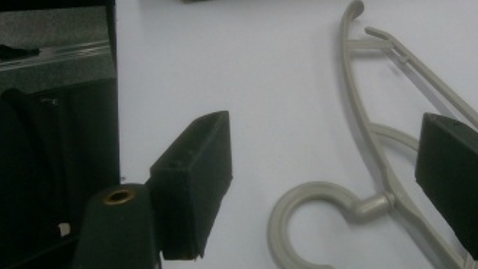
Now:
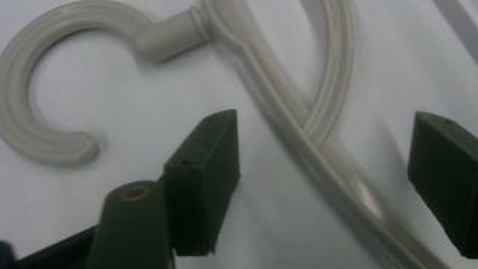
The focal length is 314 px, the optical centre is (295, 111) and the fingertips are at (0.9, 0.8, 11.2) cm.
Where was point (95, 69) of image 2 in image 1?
[323, 224]
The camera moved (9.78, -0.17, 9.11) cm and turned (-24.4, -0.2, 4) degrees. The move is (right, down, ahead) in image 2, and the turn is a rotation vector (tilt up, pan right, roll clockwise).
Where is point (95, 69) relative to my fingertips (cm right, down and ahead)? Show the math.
In image 1: (323, 224)
Lens distortion: small
Corrected for the turn = (323, 224) rotated by (24.4, 0.2, -4) degrees = (325, 84)
Parallax in x = 325 − 95 = 230 px
Pixels from centre = 325 − 295 = 30 px
Depth = (focal length × move right − pixels from centre × move ahead) / parallax = (314 × 9.78 − 30 × 9.11) / 230 = (3070.92 − 273.3) / 230 = 2797.62 / 230 = 12.2 cm
Right of the camera = (x − centre x) × depth / focal length = (95 − 295) × 12.2 / 314 = -7.8 cm
Down from the camera = (y − centre y) × depth / focal length = (69 − 111) × 12.2 / 314 = -1.6 cm
From the fingertips = (right, down, depth) − fingertips = (-7.8, -1.6, 12.2) − (0.9, 0.8, 11.2) = (-8.7, -2.4, 1.0) cm
Between the fingers? no
